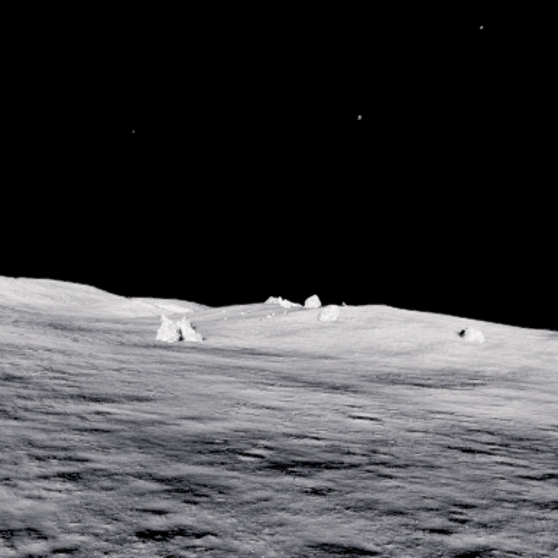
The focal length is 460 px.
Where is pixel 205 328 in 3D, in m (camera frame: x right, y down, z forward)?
(-11.14, 8.51, 77.05)

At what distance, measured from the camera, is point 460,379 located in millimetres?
41768

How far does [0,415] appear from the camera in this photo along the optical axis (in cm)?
1755

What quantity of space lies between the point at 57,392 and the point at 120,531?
1610cm

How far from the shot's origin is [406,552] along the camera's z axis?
8159 millimetres

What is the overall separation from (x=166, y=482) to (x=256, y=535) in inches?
139

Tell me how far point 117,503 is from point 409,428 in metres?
13.8

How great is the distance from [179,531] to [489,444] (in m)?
13.9

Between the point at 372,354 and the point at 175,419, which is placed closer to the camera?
the point at 175,419

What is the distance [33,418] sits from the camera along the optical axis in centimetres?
1742

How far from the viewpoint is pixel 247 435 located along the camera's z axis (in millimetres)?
16745

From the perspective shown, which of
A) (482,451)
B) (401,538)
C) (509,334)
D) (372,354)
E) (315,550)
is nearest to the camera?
(315,550)

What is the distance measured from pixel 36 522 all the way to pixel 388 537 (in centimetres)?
651

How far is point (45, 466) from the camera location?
12.2 meters

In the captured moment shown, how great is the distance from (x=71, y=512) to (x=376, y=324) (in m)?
69.5

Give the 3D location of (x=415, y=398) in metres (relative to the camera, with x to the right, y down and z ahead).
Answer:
(9.08, 7.98, 29.18)

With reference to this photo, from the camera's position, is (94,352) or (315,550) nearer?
(315,550)

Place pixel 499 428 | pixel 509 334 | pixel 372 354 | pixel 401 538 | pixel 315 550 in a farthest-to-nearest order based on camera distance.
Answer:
pixel 509 334 > pixel 372 354 > pixel 499 428 > pixel 401 538 > pixel 315 550

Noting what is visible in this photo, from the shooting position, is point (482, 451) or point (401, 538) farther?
point (482, 451)

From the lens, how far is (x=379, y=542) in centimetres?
855

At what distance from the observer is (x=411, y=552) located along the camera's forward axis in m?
8.16

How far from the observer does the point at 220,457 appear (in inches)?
543

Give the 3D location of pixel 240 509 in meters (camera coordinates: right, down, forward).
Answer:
(-0.74, 4.96, 9.93)
